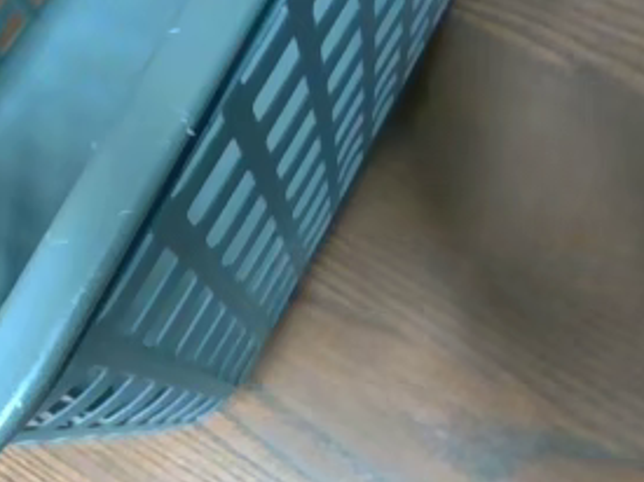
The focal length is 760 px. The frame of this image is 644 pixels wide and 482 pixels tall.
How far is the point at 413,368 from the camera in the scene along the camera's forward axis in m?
0.393

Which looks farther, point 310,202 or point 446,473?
point 446,473

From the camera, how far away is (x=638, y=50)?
0.431 meters

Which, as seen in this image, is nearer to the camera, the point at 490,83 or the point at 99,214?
the point at 99,214

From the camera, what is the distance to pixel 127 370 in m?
0.219

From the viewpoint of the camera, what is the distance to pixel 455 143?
429 mm

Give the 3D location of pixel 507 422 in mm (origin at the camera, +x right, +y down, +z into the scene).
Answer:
(89, 88, 379)

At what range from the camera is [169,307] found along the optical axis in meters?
0.222

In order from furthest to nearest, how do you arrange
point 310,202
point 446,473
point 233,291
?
point 446,473 → point 310,202 → point 233,291

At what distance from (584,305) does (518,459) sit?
0.274 feet

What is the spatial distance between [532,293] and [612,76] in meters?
0.134

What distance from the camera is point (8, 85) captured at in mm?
450

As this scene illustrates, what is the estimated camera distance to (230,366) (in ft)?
1.100

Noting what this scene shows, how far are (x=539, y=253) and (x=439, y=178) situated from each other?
67mm

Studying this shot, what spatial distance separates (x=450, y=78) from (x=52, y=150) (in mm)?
236

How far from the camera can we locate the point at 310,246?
36.7 cm

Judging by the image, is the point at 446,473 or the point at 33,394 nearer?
the point at 33,394

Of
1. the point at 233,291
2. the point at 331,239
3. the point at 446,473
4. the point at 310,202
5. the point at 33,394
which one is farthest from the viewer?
the point at 331,239

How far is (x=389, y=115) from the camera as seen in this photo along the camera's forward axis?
43.9cm

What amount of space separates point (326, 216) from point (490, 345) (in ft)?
0.350

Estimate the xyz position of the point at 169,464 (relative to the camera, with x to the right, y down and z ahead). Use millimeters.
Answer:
(-79, 115, 395)

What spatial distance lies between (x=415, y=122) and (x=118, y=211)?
0.316 meters

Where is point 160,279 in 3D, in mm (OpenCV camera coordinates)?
(-44, 10, 203)
